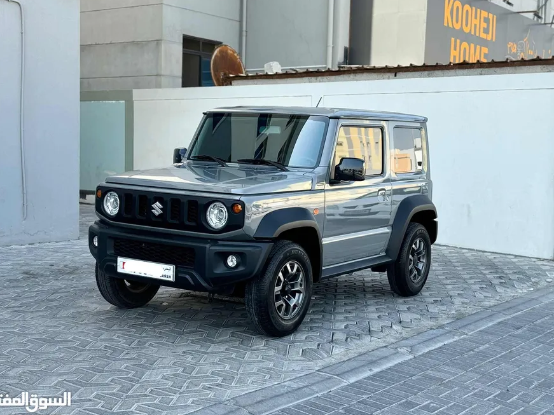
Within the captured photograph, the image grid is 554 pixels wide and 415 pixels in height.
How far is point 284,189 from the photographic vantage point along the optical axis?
610 centimetres

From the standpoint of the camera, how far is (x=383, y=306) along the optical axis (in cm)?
764

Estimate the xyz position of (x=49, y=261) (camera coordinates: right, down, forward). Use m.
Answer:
(-2.93, 0.70, 9.41)

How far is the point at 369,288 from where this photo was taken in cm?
856

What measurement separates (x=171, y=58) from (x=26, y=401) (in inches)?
555

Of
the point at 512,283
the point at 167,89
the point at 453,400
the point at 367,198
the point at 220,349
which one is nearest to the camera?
the point at 453,400

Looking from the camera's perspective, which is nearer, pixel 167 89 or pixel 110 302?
pixel 110 302

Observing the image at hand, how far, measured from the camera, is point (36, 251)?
1011cm

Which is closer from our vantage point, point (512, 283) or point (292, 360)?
point (292, 360)

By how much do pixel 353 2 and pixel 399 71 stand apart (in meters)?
6.33

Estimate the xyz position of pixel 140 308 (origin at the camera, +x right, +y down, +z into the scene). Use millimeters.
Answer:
(-1327, 981, 7106)

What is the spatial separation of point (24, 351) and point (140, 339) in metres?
0.92

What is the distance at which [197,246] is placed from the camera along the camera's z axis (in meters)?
5.75

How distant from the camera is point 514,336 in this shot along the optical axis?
6692 millimetres

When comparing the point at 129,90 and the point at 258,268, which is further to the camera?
the point at 129,90

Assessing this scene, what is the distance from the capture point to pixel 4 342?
19.0 feet

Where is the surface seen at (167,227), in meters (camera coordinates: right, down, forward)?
(-0.89, 0.17, 5.97)

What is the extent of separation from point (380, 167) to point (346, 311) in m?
1.51

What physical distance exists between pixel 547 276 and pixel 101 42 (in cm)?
1288

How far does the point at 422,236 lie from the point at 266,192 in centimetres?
290

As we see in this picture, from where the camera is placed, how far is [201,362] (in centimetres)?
550

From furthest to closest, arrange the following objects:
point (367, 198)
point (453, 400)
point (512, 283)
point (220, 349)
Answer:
1. point (512, 283)
2. point (367, 198)
3. point (220, 349)
4. point (453, 400)

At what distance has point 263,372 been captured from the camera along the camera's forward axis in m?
5.35
